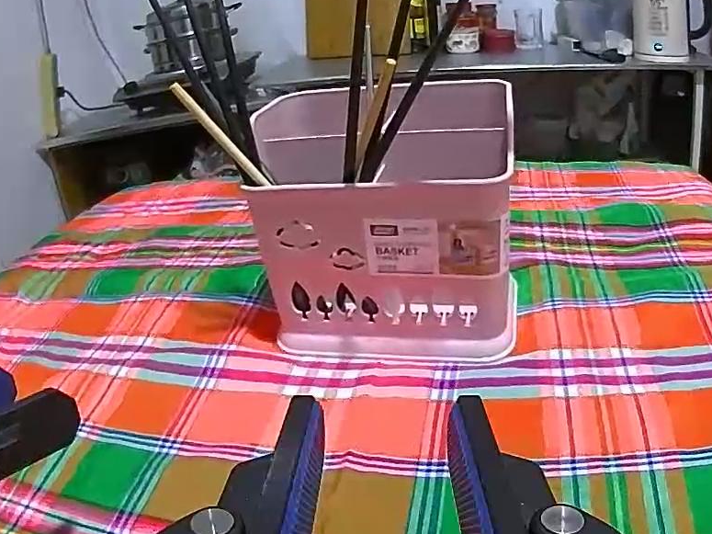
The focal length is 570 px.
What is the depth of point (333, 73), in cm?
131.5
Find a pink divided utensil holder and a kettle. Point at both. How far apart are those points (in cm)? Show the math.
Pink divided utensil holder: pixel (397, 263), depth: about 30.1 cm
Kettle: pixel (658, 5), depth: about 109.4 cm
Gap across the image: about 88.2 cm
Depth gap = 109.4 - 30.1 = 79.3 cm
Distance = sqrt(gap across the image^2 + depth gap^2) = sqrt(88.2^2 + 79.3^2) = 118.6 cm
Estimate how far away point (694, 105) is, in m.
1.216
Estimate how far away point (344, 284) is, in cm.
31.6
